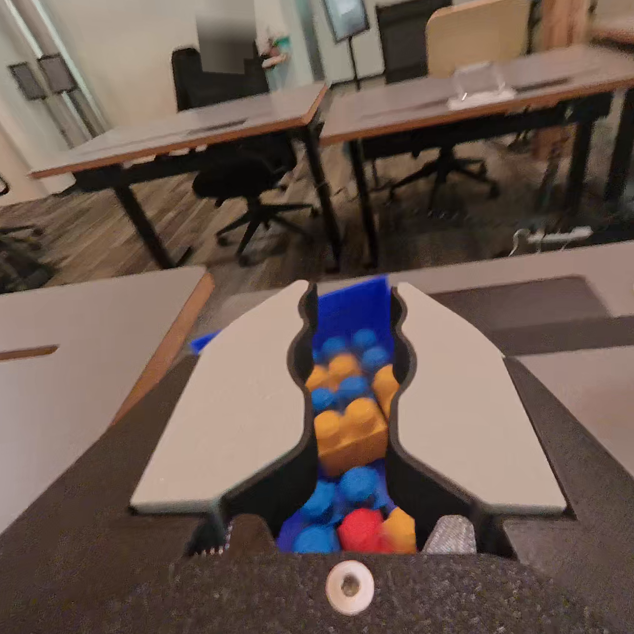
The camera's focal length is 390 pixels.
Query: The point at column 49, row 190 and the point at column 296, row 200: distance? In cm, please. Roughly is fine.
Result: ~326 centimetres
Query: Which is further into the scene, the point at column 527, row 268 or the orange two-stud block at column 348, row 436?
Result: The point at column 527, row 268
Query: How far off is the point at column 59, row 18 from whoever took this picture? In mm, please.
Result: ~4049 millimetres
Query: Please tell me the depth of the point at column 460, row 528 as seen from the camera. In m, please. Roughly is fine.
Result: ~0.06 metres
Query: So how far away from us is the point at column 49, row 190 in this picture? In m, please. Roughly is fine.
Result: ~4.64 metres
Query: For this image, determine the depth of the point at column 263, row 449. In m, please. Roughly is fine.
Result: ~0.07 metres
